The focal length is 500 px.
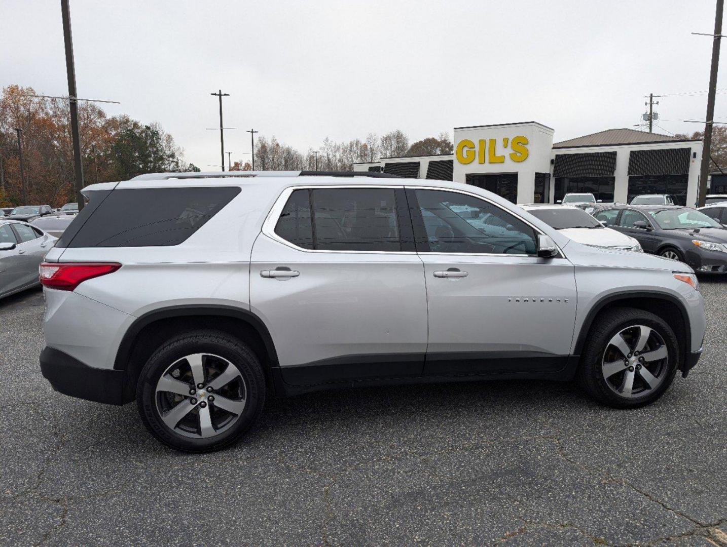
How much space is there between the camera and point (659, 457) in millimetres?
3084

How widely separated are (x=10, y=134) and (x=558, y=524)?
72.1 metres

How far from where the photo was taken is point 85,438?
343cm

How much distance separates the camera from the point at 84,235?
3178mm

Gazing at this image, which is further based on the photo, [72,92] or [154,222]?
[72,92]

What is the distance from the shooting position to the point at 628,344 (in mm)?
3705

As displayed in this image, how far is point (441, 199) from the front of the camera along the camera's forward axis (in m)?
3.59

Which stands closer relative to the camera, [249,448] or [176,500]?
[176,500]

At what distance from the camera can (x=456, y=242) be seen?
353 centimetres

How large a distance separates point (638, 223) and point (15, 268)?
1210 cm

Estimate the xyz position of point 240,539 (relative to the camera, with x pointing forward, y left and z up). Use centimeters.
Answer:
(239, 59, -127)

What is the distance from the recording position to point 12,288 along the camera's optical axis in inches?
326

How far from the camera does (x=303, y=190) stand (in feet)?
11.2

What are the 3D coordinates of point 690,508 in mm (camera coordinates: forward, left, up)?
(2578, -1680, -1208)

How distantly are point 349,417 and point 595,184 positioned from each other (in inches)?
1376

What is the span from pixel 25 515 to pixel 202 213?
1913 millimetres

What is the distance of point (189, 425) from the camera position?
319cm

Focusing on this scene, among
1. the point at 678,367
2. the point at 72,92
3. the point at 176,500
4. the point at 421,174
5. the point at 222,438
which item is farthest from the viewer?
the point at 421,174

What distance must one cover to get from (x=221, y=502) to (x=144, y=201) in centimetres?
191

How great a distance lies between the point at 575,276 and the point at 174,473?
295 cm

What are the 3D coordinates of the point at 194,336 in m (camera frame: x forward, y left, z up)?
(3.14, 1.06, -0.40)

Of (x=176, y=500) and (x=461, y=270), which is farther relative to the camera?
(x=461, y=270)

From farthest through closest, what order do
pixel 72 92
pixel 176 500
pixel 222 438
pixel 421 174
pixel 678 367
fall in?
pixel 421 174
pixel 72 92
pixel 678 367
pixel 222 438
pixel 176 500
